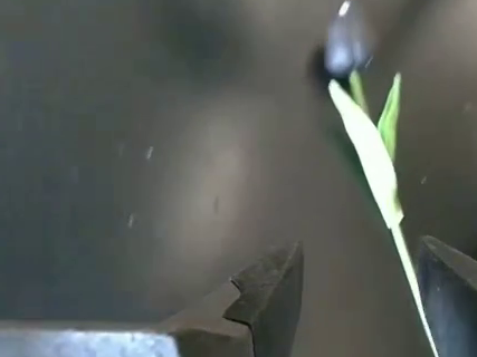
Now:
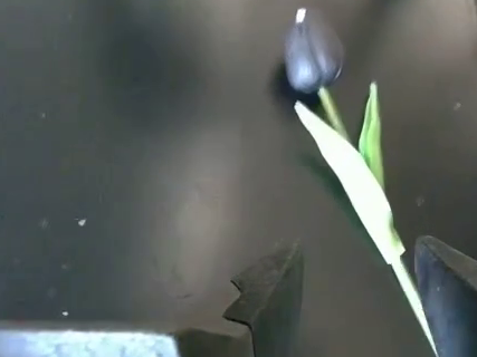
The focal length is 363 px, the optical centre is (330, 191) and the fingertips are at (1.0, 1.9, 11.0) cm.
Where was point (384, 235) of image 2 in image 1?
[388, 203]
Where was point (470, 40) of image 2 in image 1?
out of view
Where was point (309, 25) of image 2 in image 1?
[350, 15]
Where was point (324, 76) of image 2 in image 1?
[357, 61]
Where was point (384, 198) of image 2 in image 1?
[393, 173]
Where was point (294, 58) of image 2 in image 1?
[333, 44]
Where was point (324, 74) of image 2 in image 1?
[357, 59]
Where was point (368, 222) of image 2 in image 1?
[376, 191]
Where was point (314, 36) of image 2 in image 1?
[353, 25]
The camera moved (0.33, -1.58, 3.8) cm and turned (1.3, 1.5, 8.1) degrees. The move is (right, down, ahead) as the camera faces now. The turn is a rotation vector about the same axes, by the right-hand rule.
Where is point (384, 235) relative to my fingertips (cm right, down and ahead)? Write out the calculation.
Match in image 1: (388, 203)
Lens distortion: small
Corrected for the turn = (388, 203) rotated by (-1.3, -1.5, -8.1) degrees = (380, 204)
Parallax in y = 204 − 235 = -31 px
Pixels from centre = 204 − 191 = 13 px
Depth = (focal length × move down − pixels from centre × move ahead) ÷ parallax = (363 × (-1.58) − 13 × 3.8) ÷ (-31) = (-573.54 − 49.4) ÷ (-31) = -622.94 ÷ (-31) = 20.1 cm
Right of the camera = (x − centre x) × depth ÷ focal length = (384 − 330) × 20.1 ÷ 363 = 3.0 cm
Down from the camera = (y − centre y) × depth ÷ focal length = (235 − 191) × 20.1 ÷ 363 = 2.4 cm
Offset = (right, down, depth) − fingertips = (3.0, 2.4, 20.1) − (1.0, 1.9, 11.0) = (2.0, 0.5, 9.1) cm
Would the fingertips close on that exact spot? no
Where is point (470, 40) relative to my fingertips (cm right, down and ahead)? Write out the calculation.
Match in image 1: out of view, so can't triangulate
Depth ≈ 30.0 cm
Right of the camera ≈ 11.7 cm
Down from the camera ≈ -12.6 cm
Offset = (right, down, depth) − fingertips = (11.7, -12.6, 30.0) − (1.0, 1.9, 11.0) = (10.7, -14.5, 19.0) cm
Would the fingertips close on that exact spot? no
